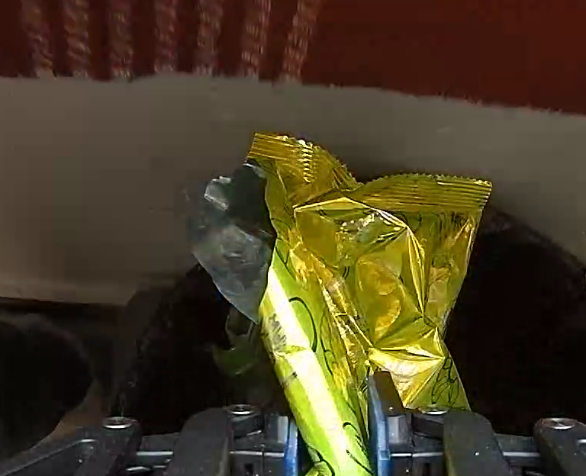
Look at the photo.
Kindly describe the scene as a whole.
A shiny yellow-green wrapper is held between the jaws of a black gripper with blue inner surfaces at the bottom of the view. Behind it is a dark, rounded opening that resembles a bin, set against a pale grey surface. A dark red area with lighter vertical streaks runs along the top.
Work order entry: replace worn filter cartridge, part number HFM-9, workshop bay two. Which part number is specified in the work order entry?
HFM-9
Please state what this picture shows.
The picture shows a gripper holding a crumpled, shiny yellow-green foil wrapper in front of a dark, open container.
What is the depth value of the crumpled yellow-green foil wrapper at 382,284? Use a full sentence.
From the viewpoint of this photo, the crumpled yellow-green foil wrapper at 382,284 is 6.1 inches away.
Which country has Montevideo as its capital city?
Montevideo is the capital of Uruguay.
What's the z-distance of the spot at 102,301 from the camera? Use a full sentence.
From the lens, the spot at 102,301 is about 23.2 inches away.
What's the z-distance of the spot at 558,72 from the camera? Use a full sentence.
From where the picture was taken, the spot at 558,72 is about 6.5 inches away.
